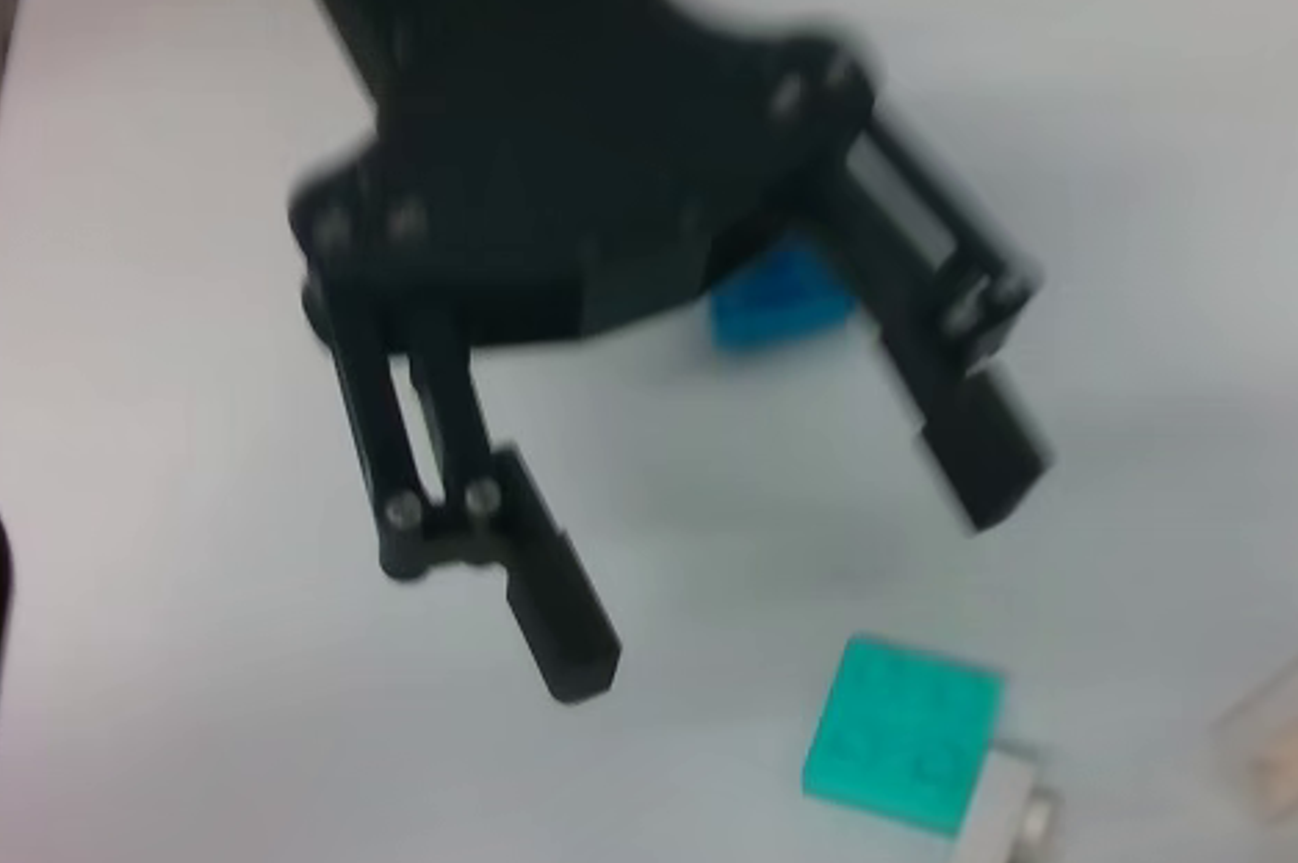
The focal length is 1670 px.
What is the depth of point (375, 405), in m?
0.224
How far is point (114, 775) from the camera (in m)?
0.332
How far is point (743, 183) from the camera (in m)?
0.228
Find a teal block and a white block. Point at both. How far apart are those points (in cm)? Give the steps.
Teal block: at (906, 731), depth ~ 31.4 cm
White block: at (1008, 814), depth ~ 30.0 cm
Difference in the image plane ~ 2.1 cm
Depth difference = 31.4 - 30.0 = 1.4 cm
Total distance = sqrt(difference in the image plane**2 + depth difference**2) = sqrt(2.1**2 + 1.4**2) = 2.5 cm
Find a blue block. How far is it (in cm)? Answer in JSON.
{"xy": [781, 297], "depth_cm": 36.6}
